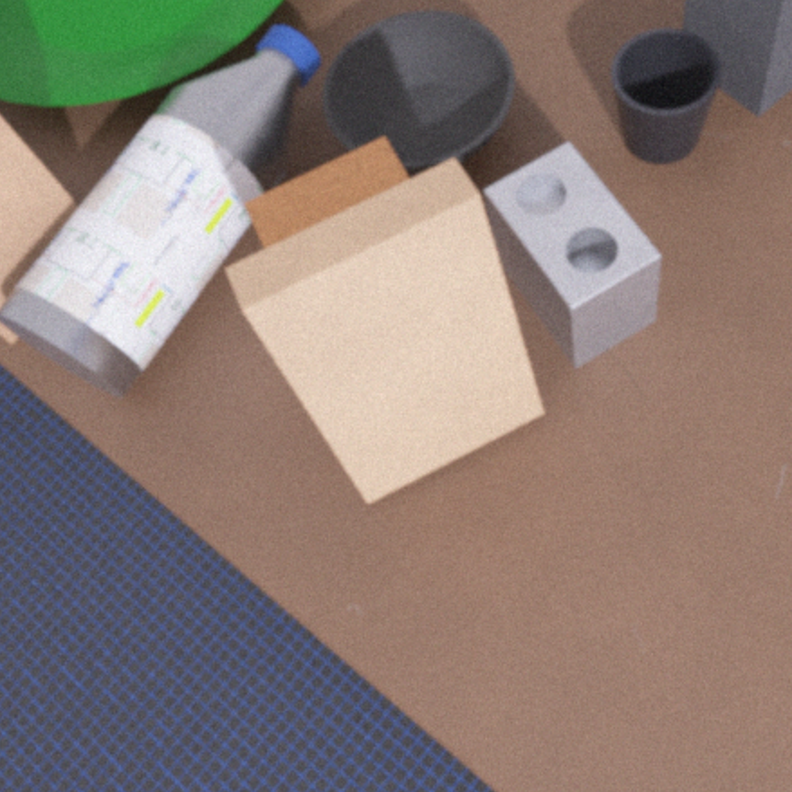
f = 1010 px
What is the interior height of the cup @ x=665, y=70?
~43 millimetres
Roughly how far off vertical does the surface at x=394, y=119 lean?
~90°
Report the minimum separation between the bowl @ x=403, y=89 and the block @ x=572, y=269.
~41 millimetres
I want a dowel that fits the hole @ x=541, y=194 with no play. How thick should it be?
~22 millimetres
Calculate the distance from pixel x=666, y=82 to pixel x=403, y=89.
~138 millimetres
